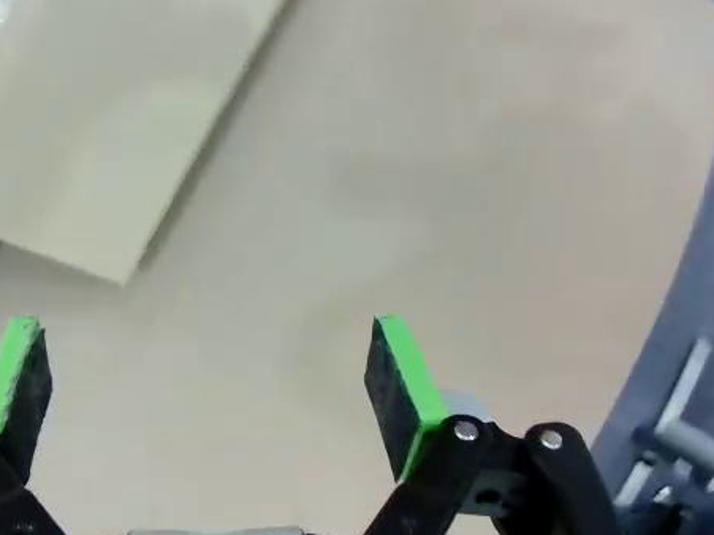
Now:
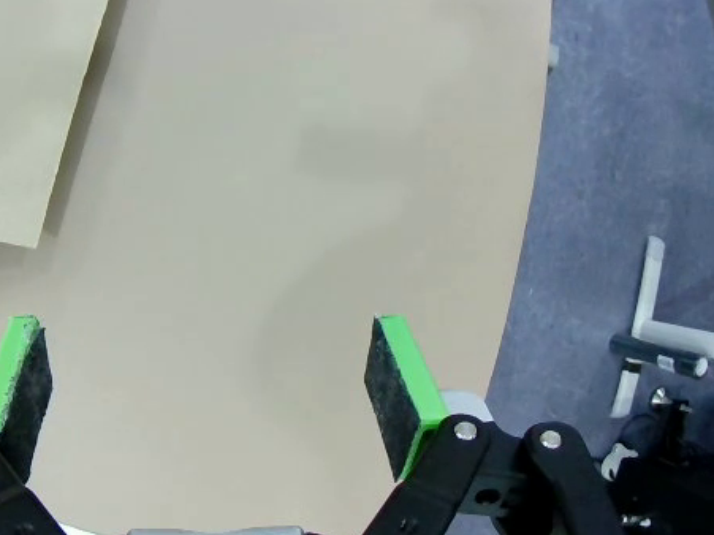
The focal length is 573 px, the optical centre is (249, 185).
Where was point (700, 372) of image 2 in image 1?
[712, 488]
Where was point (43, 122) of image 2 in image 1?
[169, 146]
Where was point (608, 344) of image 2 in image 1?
[631, 433]
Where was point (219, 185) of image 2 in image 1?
[350, 260]
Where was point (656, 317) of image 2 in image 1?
[682, 417]
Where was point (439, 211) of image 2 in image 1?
[565, 335]
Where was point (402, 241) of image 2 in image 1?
[522, 360]
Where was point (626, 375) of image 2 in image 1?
[638, 467]
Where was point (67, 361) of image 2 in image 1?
[133, 405]
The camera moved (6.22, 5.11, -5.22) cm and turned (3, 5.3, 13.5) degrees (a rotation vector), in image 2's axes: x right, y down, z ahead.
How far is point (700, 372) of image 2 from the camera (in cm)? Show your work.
Same point in image 1: (712, 488)
Lens distortion: too large to triangulate
Estimated depth: about 91.3 cm
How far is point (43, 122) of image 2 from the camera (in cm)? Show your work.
Same point in image 1: (169, 146)
Lens distortion: too large to triangulate
Estimated depth: about 36.4 cm
